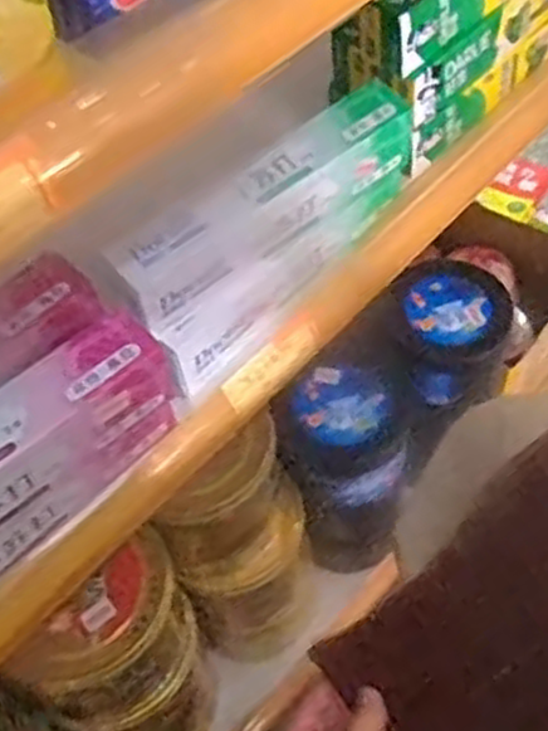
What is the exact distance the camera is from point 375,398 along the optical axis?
2.730 ft

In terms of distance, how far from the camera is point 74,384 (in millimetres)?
499

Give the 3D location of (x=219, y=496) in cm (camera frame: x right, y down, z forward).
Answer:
(-4.2, 10.5, 73.8)

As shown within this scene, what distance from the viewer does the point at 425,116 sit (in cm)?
67.4

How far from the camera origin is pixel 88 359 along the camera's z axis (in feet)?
1.67

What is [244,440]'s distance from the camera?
29.41 inches

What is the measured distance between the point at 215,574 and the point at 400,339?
0.930 feet

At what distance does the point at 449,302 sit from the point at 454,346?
0.05 meters

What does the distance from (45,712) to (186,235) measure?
1.390 feet

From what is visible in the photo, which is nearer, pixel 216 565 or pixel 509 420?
pixel 509 420

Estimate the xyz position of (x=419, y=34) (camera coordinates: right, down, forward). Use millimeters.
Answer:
(104, -237, 624)

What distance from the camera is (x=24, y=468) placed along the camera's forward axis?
49.8 cm

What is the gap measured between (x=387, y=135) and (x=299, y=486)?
377 millimetres

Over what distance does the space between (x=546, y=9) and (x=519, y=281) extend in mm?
484

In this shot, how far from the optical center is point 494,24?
0.68 metres

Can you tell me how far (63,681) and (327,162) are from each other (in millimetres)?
423

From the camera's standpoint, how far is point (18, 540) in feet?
1.80

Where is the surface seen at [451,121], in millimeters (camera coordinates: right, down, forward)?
(145, -199, 710)

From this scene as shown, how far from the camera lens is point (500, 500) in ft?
1.79

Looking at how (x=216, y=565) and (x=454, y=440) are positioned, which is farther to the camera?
(x=216, y=565)
